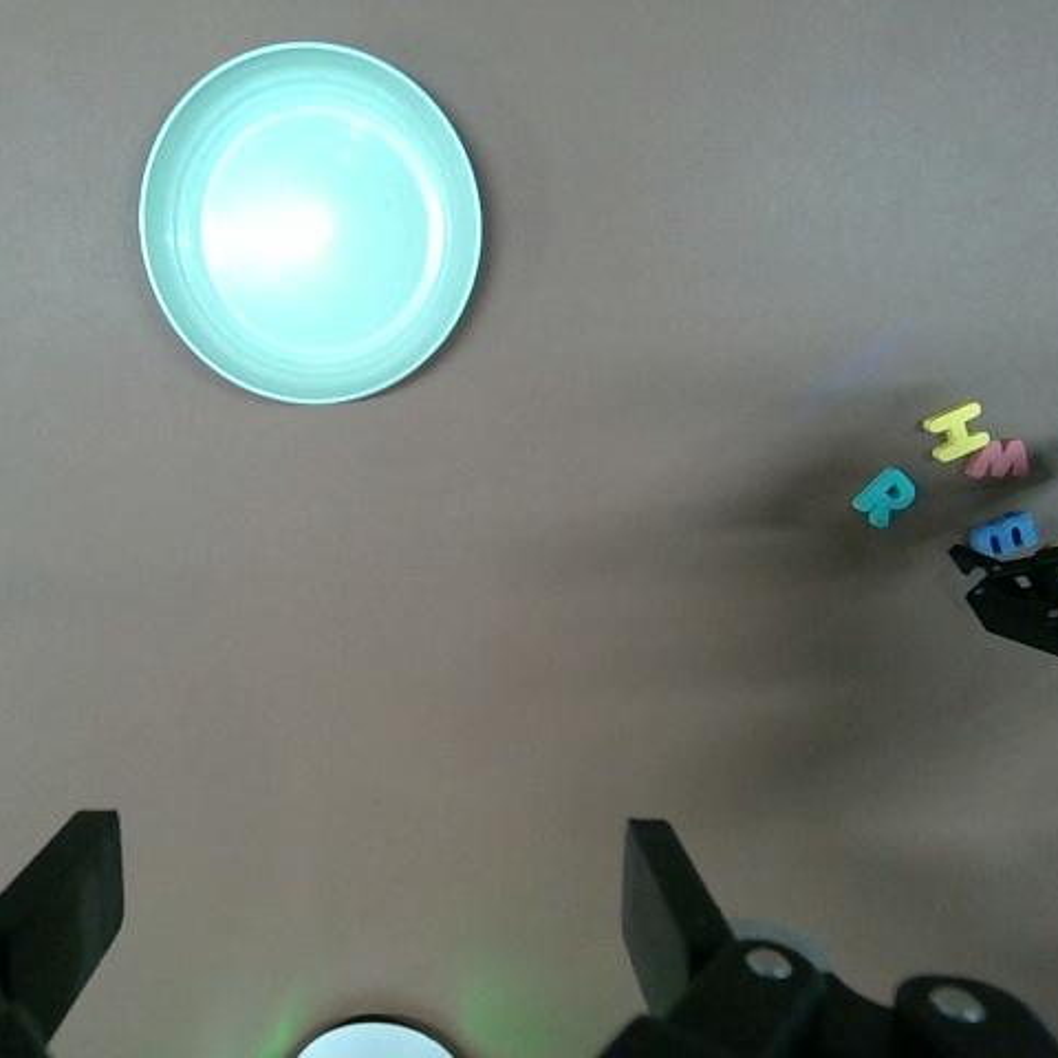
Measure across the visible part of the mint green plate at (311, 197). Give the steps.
Actual size ≈ 20.0 cm
Edge pixels: (139, 222), (481, 222)
Size in the image = 481 − 139 = 342 px
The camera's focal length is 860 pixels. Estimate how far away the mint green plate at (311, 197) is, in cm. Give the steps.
Distance from the camera = focal length × actual size ÷ size in the image = 860 × 20.0 ÷ 342 = 50.3 cm
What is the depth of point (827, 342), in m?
0.528
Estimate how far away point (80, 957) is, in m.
0.135
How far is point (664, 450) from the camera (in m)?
0.549
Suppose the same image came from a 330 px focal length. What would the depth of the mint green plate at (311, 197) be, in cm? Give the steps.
Distance from the camera = focal length × actual size ÷ size in the image = 330 × 20.0 ÷ 342 = 19.3 cm
